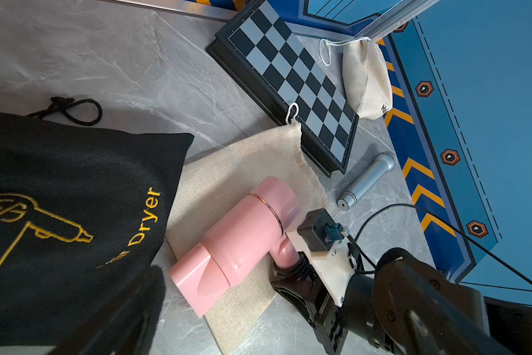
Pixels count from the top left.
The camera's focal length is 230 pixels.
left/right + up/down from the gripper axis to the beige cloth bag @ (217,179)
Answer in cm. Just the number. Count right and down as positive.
-8.4, 9.7
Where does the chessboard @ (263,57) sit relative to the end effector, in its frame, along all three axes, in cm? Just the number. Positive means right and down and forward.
-2.5, -3.5, 34.7
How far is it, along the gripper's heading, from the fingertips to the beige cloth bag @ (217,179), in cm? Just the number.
20.5
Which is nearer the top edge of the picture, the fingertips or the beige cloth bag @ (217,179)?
the beige cloth bag @ (217,179)
